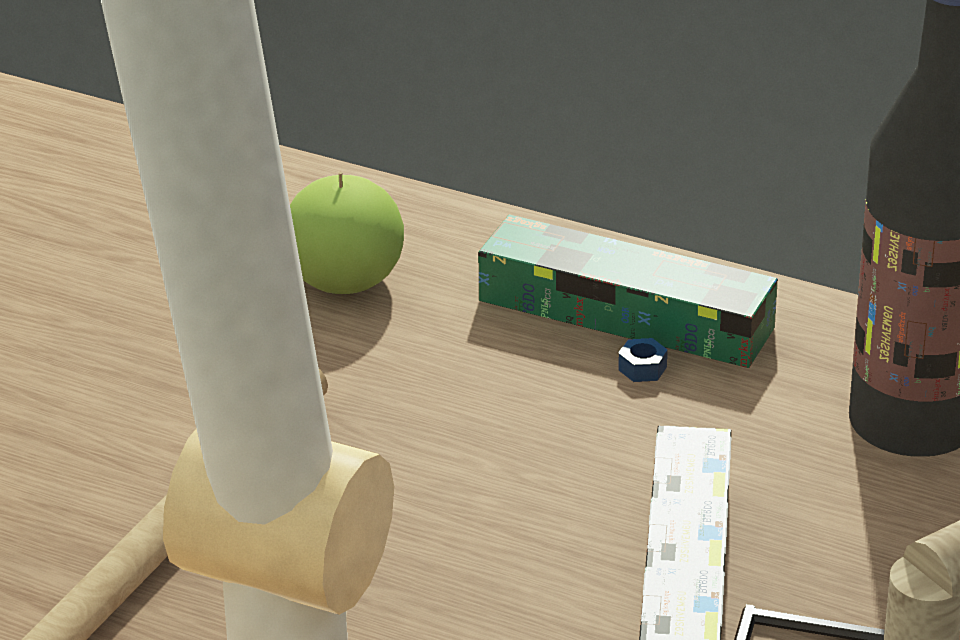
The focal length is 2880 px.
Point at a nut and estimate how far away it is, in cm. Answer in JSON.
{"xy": [642, 360], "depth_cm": 172.6}
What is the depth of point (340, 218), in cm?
176.6
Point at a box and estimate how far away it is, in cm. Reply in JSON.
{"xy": [628, 290], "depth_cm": 174.7}
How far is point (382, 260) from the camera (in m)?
1.780
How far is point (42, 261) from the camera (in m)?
1.844
